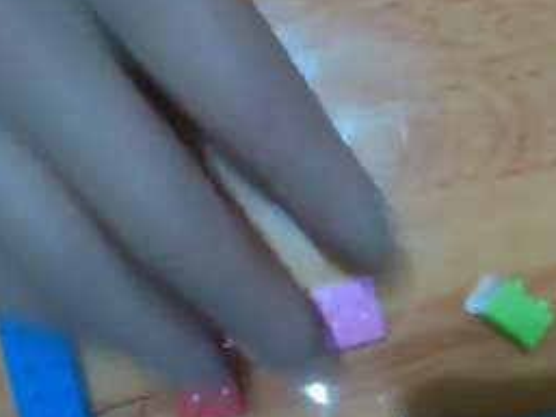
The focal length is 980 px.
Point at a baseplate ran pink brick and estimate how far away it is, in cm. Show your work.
Pixel: (347, 301)
Endpoints: (341, 284), (356, 345)
Apparent span = √((356 − 341)² + (345 − 284)²) = 63 px
True span ≈ 1.6 cm
Distance = focal length × true span ÷ apparent span = 980 × 1.6 ÷ 63 = 24.9 cm
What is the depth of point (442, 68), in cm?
25.6
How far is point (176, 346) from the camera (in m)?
0.21
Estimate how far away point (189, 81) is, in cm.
17.2
